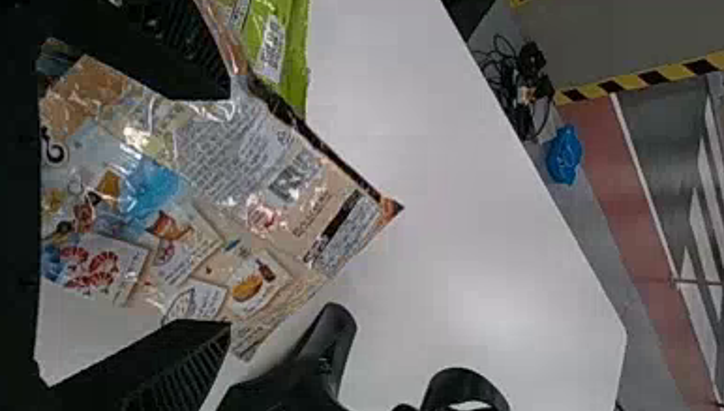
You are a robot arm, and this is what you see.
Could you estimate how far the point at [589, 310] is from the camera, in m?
0.785 m.
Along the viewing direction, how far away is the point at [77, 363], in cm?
26.7 cm.
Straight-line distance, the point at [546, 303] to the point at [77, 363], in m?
0.634 m.
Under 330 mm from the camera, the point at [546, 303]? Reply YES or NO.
NO.
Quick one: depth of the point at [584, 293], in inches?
30.2 in.
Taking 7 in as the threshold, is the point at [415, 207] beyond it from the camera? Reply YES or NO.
YES.
